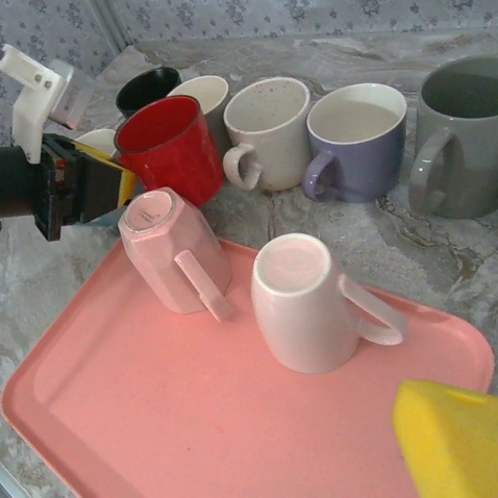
(1) Suppose you skip the pink cup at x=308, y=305 except when it is farther from the camera than the white mug at x=267, y=113. Do you skip the pink cup?
Solution: yes
(2) If an editor dragged the two together until they overlapped, respecting occlusion by depth, which of the pink cup or the white mug at x=267, y=113 would get covered?
Solution: the white mug
(3) If I'm looking into the lens and want the white mug at x=267, y=113 moved next to the pink mug at x=174, y=250, do I move it to my left or right?
Solution: right
(4) Reading this photo right to left, which comes first, the red mug at x=165, y=144 or the white mug at x=267, y=113?
Solution: the white mug
(5) If the pink cup slid straight toward the gripper, which way would it move across this image, right or left?
Solution: left
(6) If the pink tray at x=140, y=399 gets towed away from the middle of the image, which side goes last, left or right?
Solution: right
